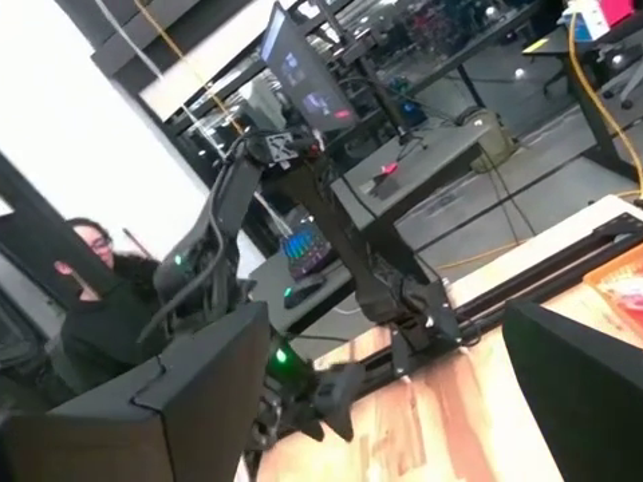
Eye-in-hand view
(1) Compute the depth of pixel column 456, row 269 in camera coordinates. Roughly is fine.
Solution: ~8 feet
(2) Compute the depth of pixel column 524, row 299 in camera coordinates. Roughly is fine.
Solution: ~2 feet
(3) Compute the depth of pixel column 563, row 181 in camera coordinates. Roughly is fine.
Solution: ~8 feet
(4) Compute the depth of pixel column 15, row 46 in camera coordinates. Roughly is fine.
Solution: ~11 feet
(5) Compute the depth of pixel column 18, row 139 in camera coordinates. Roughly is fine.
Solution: ~11 feet
